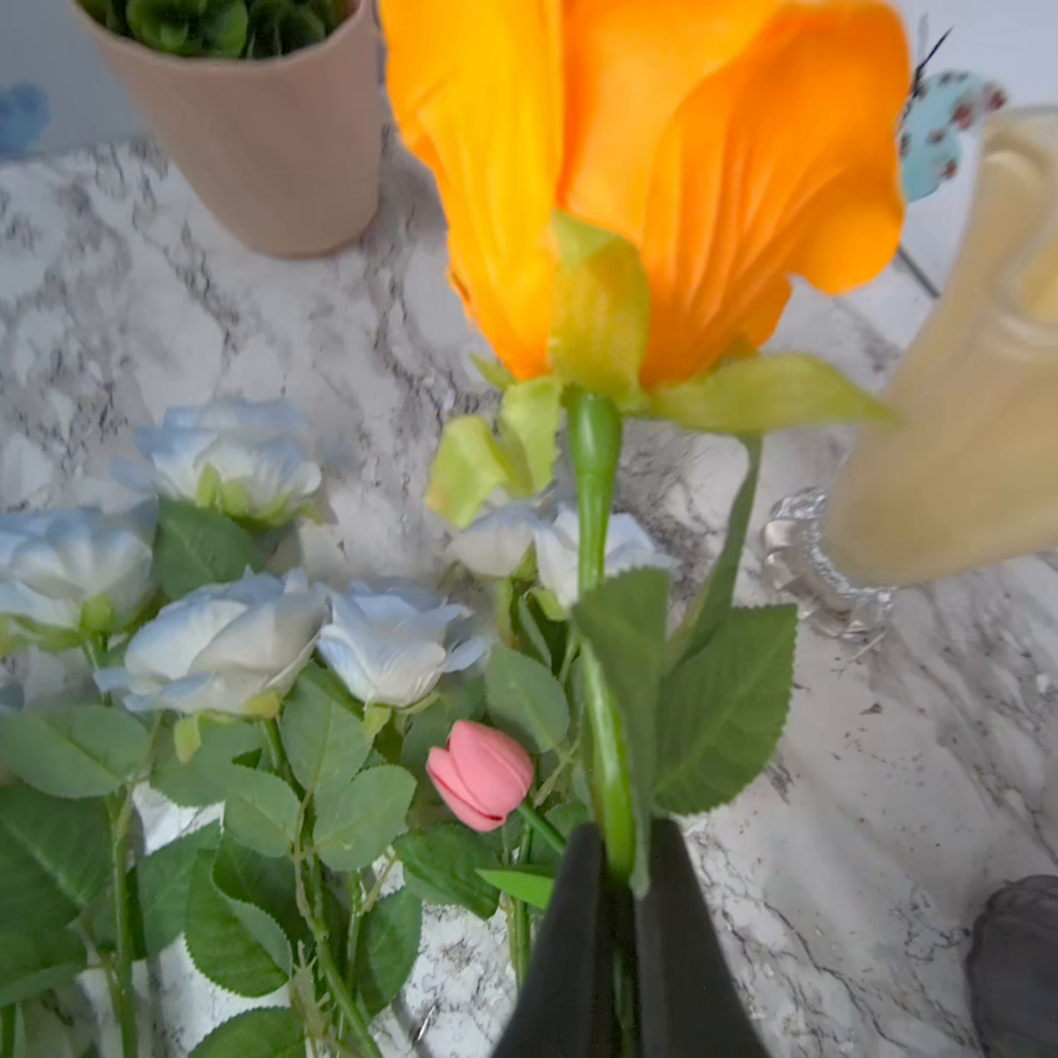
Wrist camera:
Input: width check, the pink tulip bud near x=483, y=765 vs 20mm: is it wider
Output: Yes.
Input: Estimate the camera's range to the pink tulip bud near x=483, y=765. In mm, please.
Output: 224mm.
